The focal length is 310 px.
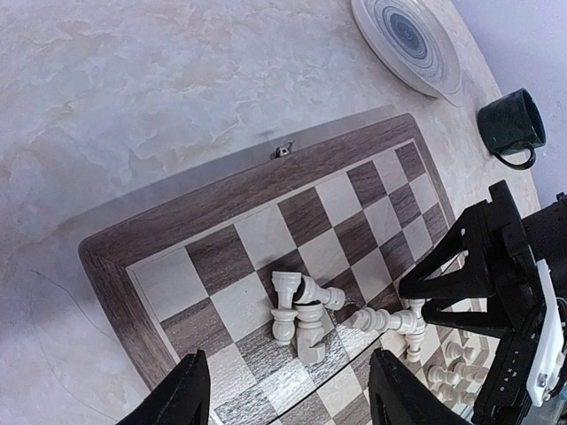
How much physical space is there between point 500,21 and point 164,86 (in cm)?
68.7

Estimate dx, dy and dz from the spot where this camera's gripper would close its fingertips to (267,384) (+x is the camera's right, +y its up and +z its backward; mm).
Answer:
(-11, -51, -72)

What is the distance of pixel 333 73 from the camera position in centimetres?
26.6

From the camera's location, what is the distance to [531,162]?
1.087 feet

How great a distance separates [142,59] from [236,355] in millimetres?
203

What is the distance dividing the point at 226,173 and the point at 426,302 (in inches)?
6.93

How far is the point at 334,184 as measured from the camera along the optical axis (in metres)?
0.212

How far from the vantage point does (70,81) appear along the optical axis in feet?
0.530

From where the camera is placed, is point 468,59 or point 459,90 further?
point 468,59

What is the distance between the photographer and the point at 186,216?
0.163 m

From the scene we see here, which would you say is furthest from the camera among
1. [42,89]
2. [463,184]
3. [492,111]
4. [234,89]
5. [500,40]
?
[500,40]

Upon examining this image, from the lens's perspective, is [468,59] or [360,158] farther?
[468,59]

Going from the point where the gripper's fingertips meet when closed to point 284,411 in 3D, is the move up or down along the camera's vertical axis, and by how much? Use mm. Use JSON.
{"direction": "down", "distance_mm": 72}

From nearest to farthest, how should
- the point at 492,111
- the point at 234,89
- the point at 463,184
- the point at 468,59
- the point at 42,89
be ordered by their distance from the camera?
the point at 42,89 → the point at 234,89 → the point at 463,184 → the point at 492,111 → the point at 468,59

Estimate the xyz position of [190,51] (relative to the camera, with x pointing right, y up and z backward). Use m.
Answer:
(-0.070, 0.120, -0.205)

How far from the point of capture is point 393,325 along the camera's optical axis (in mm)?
198

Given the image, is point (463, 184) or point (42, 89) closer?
point (42, 89)

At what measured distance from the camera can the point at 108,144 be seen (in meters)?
0.170

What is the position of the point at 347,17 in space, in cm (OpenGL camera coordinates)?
(7.0, 21.7, -29.6)

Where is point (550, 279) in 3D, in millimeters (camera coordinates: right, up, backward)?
(155, -39, -133)

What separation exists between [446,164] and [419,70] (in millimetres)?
116

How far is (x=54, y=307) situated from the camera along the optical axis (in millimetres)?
140

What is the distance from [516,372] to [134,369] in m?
0.207

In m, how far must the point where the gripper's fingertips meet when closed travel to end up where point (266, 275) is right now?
0.087

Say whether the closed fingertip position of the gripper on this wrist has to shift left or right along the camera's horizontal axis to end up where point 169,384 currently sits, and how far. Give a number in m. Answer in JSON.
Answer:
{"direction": "left", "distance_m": 0.032}

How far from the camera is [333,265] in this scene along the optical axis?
20.1 centimetres

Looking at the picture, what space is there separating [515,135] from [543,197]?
0.355 meters
